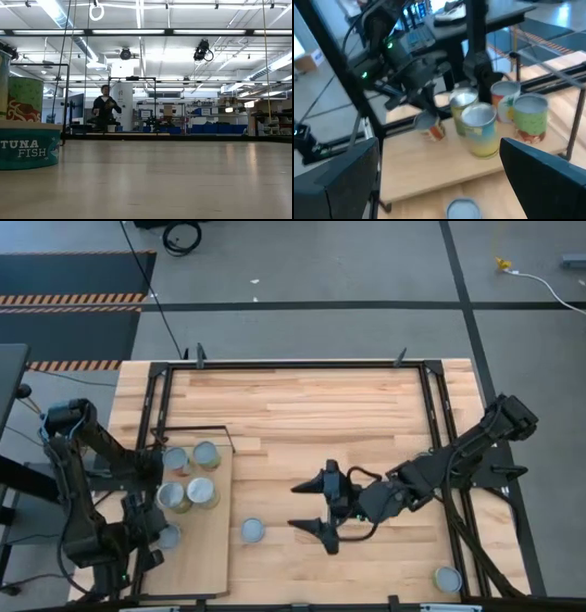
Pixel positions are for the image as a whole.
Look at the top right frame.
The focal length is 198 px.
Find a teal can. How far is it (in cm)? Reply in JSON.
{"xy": [462, 208], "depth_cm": 36.7}
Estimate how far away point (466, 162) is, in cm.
42.5
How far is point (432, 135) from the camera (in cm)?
49.6
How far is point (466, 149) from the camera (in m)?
0.451
